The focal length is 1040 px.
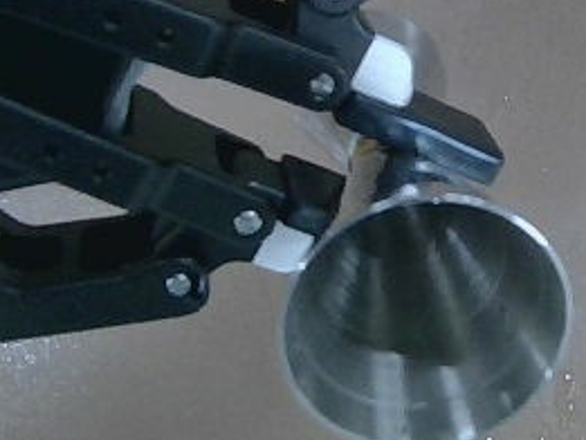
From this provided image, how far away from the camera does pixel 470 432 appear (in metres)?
0.182

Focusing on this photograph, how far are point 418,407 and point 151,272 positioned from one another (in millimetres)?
64

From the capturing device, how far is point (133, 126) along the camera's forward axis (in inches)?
8.28

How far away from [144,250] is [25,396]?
26.4cm

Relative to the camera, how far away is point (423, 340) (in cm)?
19.4

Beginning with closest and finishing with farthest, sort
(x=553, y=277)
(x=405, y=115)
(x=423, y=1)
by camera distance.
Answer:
(x=553, y=277)
(x=405, y=115)
(x=423, y=1)

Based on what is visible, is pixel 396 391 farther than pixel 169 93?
No

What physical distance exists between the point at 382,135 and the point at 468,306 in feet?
0.141

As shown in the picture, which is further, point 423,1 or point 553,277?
point 423,1

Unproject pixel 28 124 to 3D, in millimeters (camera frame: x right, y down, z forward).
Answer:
(-47, -18, 197)

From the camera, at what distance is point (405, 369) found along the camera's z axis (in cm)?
19.2

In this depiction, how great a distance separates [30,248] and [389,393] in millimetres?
84

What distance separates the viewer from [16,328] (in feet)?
0.722

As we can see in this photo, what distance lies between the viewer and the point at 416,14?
0.412 m

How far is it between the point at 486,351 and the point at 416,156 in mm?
48

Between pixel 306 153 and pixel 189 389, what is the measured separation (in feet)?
0.370

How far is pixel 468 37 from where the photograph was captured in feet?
1.350

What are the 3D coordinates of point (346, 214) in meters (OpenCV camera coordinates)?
(0.009, -0.001, 0.182)

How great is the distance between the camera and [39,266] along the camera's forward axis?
222 mm

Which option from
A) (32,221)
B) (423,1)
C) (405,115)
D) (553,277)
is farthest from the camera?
(32,221)

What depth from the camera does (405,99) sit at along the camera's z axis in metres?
0.214

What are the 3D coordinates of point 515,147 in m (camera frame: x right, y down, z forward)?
(0.091, -0.030, 0.418)
